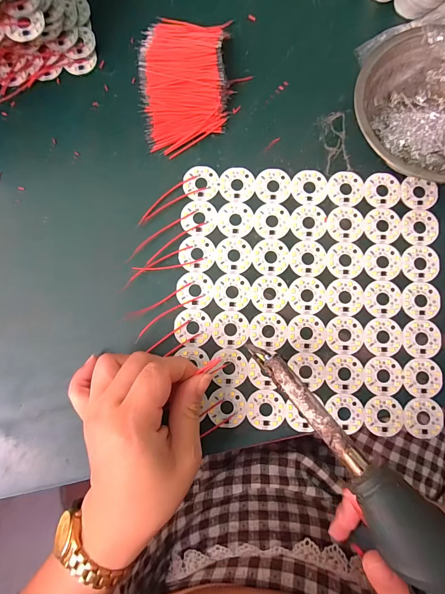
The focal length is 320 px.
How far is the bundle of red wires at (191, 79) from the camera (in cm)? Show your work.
Edges: (175, 20), (172, 158)
Real size ≈ 11.8 cm
Apparent size = √((175 - 172)² + (158 - 20)²) = 138 px
Distance from the camera = focal length · real size / apparent size = 320 · 11.8 / 138 = 27.4 cm
